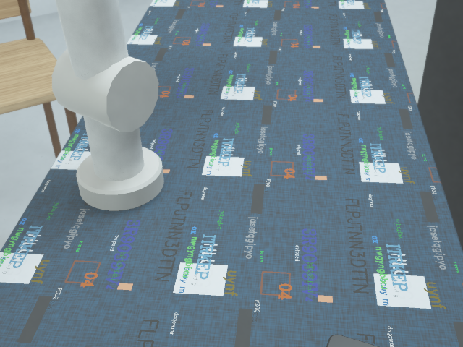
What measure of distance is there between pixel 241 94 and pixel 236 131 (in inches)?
5.07

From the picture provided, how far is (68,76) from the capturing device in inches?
28.28

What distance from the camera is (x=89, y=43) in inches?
26.42

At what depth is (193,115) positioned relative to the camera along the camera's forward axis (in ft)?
3.28

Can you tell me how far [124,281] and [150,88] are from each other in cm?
24.3

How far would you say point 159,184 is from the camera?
2.672 feet

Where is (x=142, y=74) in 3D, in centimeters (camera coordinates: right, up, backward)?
(-11.0, 12.3, -72.1)

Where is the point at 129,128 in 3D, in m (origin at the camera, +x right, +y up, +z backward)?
(-0.128, 0.057, -0.735)

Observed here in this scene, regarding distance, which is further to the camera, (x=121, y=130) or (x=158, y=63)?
(x=158, y=63)

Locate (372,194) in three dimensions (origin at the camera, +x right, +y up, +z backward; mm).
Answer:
(195, -30, -810)

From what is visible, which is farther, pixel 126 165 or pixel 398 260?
pixel 126 165

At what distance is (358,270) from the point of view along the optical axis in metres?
0.69

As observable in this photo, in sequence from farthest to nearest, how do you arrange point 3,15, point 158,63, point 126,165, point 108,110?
point 3,15 → point 158,63 → point 126,165 → point 108,110

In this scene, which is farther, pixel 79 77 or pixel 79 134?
pixel 79 134

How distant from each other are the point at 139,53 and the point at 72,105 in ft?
1.65

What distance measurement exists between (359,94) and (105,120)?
20.30 inches

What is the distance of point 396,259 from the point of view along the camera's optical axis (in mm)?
707

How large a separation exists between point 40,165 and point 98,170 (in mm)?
1403

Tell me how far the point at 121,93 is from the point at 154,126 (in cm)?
27.0

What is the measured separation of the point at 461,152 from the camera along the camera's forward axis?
1.52 metres

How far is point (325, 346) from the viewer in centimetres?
60.6

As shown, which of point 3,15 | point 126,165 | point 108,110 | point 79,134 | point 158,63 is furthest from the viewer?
point 3,15

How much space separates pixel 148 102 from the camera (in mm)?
748
